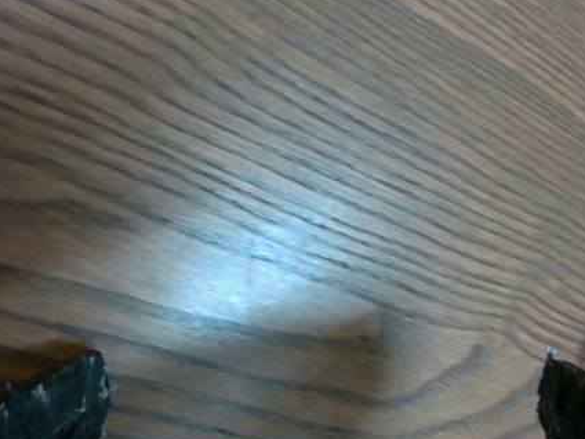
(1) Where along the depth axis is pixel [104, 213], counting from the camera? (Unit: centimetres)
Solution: Roughly 10.6 centimetres from the viewpoint.
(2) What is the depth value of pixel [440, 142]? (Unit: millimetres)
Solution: That's 137 millimetres.
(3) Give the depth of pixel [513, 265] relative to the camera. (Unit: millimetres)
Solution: That's 145 millimetres.
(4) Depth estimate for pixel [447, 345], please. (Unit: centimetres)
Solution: It's about 13.5 centimetres away.
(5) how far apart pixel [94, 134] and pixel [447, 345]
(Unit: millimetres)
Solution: They're about 114 millimetres apart.
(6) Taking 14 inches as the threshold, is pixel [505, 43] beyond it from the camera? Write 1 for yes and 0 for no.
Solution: 0
